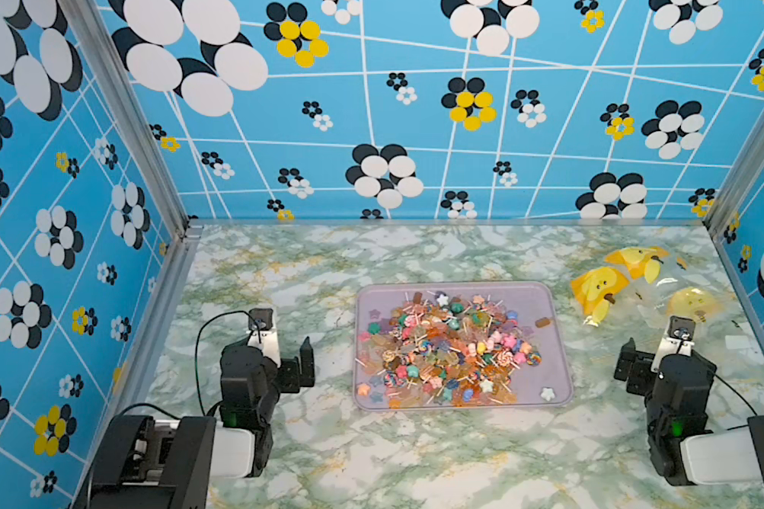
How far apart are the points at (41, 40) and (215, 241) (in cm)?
48.6
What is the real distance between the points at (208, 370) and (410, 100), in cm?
61.6
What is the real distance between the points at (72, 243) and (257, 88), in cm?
41.3
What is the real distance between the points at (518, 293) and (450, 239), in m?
0.20
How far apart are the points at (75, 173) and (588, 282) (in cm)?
90.6
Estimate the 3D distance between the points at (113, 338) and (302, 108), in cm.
55.1
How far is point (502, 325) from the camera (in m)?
1.03
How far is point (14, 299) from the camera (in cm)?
76.9
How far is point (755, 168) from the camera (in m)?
1.11
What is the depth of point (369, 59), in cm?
98.1
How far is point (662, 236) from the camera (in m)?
1.20
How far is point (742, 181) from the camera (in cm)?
113.9
